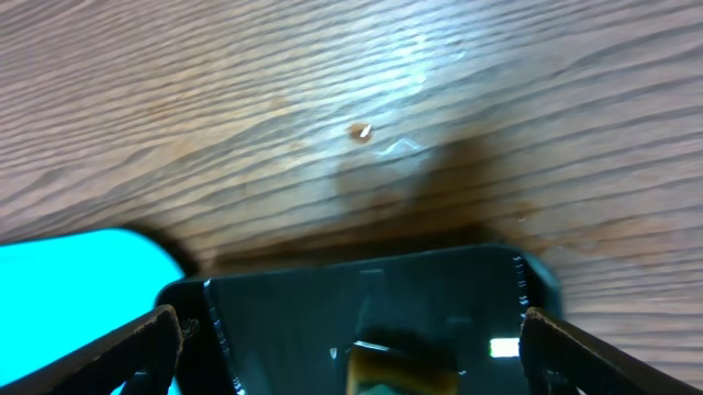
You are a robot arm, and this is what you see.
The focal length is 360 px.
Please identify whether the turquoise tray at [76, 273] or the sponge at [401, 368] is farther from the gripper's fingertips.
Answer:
turquoise tray
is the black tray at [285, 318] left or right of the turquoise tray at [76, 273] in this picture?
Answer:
right
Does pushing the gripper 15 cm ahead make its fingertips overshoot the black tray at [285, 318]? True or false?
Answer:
true
